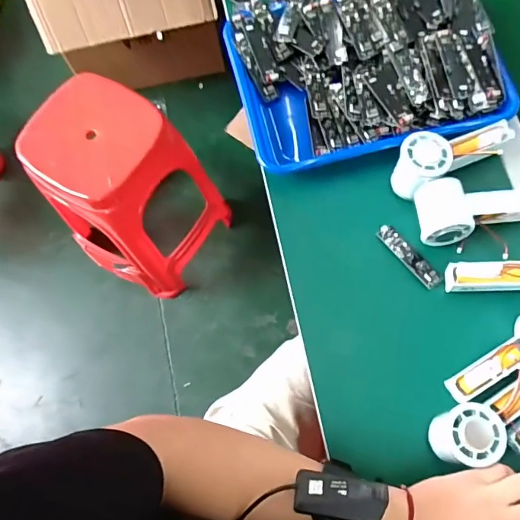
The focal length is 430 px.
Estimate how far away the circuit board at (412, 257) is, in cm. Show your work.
Edge pixels: (380, 227), (438, 285)
Real size ≈ 9.6 cm
Apparent size = sqrt((438 - 380)^2 + (285 - 227)^2) = 82 px
Depth = focal length * real size / apparent size = 430 * 9.6 / 82 = 50.3 cm
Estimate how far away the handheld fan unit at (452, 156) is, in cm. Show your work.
Edge pixels: (390, 183), (507, 121)
Real size ≈ 15.7 cm
Apparent size = sqrt((507 - 390)^2 + (183 - 121)^2) = 132 px
Depth = focal length * real size / apparent size = 430 * 15.7 / 132 = 51.1 cm
